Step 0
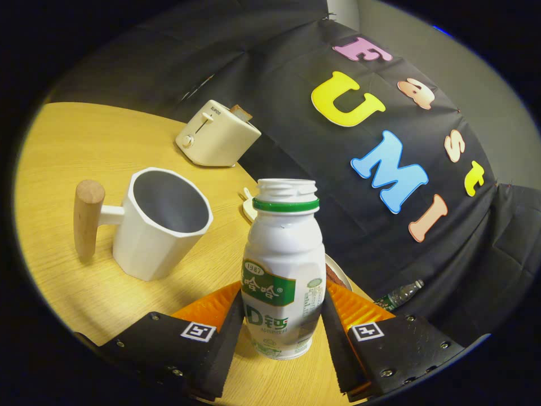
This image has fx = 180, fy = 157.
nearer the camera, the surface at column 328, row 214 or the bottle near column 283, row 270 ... The bottle near column 283, row 270.
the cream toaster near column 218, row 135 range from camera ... 0.45m.
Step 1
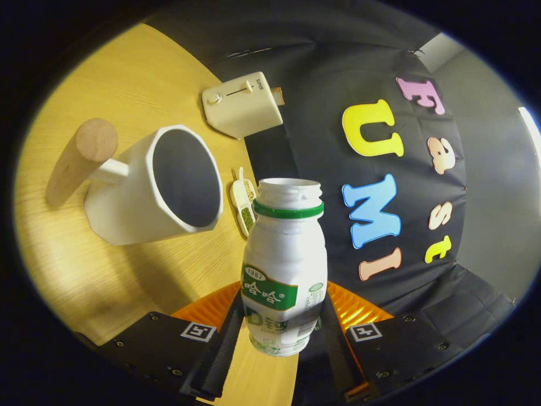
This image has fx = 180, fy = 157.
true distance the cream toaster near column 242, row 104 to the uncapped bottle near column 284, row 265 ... 0.43m.
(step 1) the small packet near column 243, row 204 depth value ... 0.51m.
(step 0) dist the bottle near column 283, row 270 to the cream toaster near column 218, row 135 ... 0.46m.
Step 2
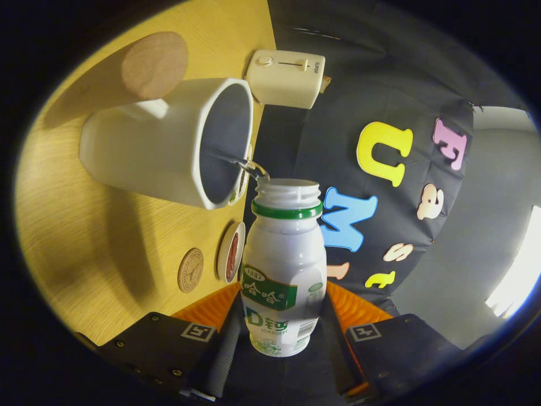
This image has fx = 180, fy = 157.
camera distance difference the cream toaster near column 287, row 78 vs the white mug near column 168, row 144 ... 0.26m.
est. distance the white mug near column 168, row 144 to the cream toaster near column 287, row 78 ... 0.40m.
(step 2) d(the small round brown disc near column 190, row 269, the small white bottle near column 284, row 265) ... 0.29m.
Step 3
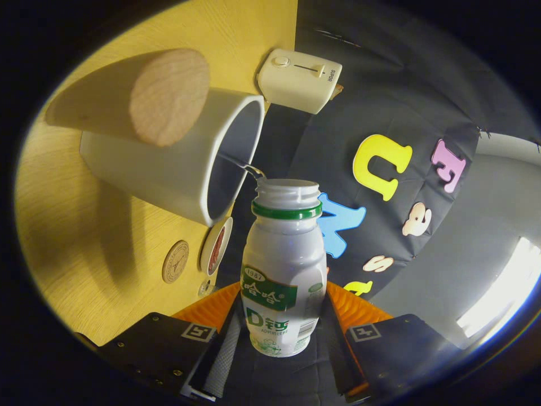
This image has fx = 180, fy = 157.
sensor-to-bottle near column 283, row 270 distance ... 0.09m.
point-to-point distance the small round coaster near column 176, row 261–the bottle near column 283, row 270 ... 0.31m.
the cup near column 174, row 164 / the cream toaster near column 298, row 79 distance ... 0.39m.
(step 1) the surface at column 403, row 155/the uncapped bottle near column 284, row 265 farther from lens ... The surface at column 403, row 155.
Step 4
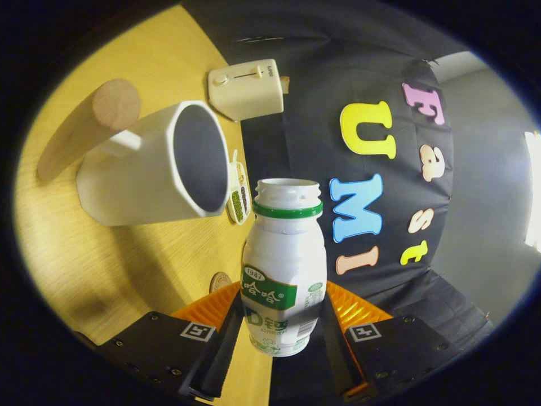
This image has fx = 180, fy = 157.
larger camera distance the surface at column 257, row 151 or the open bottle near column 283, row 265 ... The surface at column 257, row 151.
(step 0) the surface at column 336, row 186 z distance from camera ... 0.78m.
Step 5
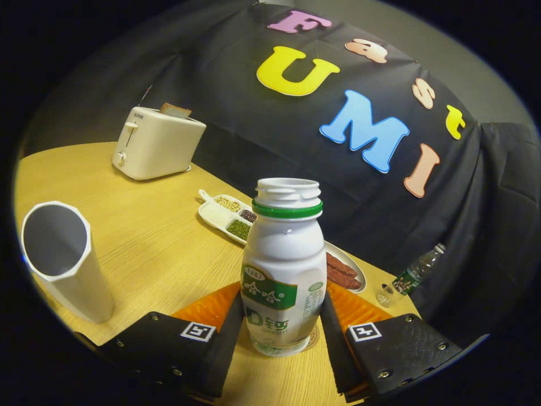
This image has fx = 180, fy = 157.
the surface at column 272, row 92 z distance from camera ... 0.65m.
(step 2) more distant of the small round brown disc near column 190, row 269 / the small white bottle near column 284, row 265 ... The small round brown disc.
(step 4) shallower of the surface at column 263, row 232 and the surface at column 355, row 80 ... The surface at column 263, row 232.
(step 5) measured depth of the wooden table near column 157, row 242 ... 0.24m.
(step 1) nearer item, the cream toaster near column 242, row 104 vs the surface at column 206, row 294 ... The surface at column 206, row 294.
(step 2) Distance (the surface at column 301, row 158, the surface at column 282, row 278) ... 0.76m.
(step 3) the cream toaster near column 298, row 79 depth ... 0.31m.
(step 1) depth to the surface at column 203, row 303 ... 0.10m.
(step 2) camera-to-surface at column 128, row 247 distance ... 0.16m.
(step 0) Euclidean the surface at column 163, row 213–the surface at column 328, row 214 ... 0.73m.
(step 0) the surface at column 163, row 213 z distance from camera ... 0.19m.
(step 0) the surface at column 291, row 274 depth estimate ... 0.09m.
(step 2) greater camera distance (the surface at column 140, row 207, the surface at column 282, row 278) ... The surface at column 140, row 207.
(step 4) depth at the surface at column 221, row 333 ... 0.07m.
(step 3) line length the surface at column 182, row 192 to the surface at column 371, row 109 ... 0.94m.
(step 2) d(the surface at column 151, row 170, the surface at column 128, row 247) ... 0.16m.
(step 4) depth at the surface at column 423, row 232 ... 0.86m.
